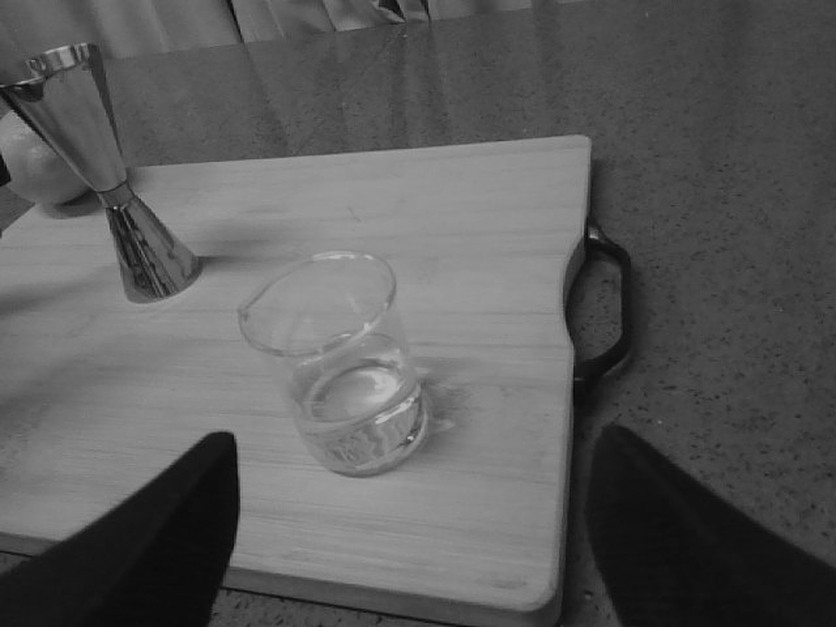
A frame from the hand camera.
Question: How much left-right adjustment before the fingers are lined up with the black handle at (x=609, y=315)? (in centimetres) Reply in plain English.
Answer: Looks like 8.2 centimetres right.

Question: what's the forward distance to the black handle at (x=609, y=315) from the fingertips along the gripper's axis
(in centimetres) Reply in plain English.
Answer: Looks like 15.6 centimetres.

